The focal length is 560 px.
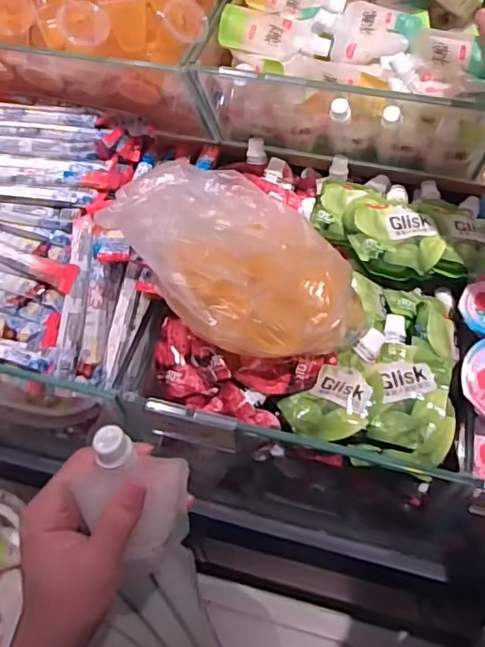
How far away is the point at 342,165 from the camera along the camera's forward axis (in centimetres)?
60.3

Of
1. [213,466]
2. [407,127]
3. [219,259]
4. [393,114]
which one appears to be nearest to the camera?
[219,259]

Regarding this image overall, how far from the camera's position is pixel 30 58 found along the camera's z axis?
0.56 metres

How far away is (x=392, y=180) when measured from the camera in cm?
60.7

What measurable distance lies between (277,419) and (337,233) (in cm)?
18.8

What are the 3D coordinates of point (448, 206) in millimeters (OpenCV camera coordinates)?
(228, -132, 589)

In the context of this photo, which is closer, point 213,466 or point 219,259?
point 219,259

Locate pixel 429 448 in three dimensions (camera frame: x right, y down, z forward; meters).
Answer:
(0.164, 0.102, 0.512)

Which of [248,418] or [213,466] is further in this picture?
[213,466]

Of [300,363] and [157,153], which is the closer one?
[300,363]

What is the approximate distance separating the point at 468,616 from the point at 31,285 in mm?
708

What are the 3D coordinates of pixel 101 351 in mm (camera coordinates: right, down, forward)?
(-137, 20, 570)

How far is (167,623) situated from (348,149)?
594mm

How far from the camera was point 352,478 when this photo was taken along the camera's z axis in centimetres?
59.3

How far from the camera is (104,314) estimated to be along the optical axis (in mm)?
573

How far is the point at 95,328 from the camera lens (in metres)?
0.57

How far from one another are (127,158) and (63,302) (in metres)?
0.18

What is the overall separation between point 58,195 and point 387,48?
1.252 ft

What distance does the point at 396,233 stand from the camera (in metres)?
0.54

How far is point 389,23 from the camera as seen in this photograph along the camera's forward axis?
523 mm

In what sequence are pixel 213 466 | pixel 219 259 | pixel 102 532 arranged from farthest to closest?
pixel 213 466
pixel 219 259
pixel 102 532

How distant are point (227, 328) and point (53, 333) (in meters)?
0.22

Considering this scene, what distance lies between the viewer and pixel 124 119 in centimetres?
61.3
